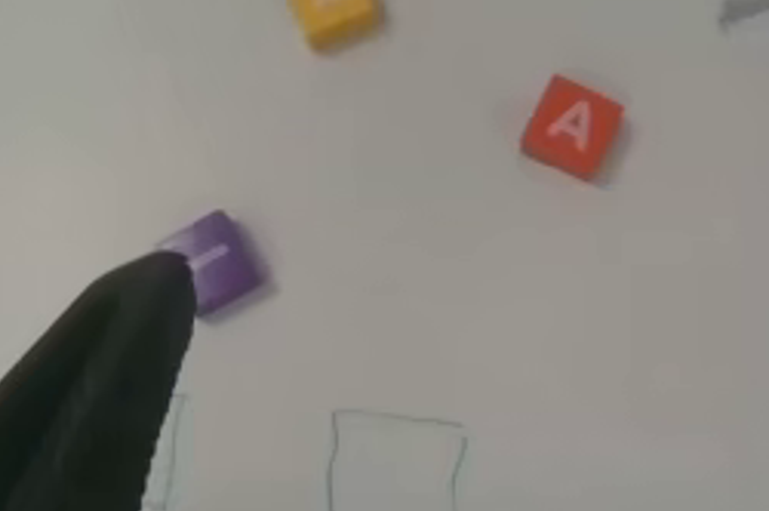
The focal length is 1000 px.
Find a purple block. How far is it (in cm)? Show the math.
Position in the image: (213, 244)
Edge pixels: (193, 226), (236, 301)
Span in the image = √((236 − 193)² + (301 − 226)²) = 86 px
Physical span ≈ 3.2 cm
Depth = focal length × physical span ÷ span in the image = 1000 × 3.2 ÷ 86 = 37.2 cm
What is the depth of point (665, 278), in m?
0.387
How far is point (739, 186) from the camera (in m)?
0.392
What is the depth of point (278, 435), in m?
0.379
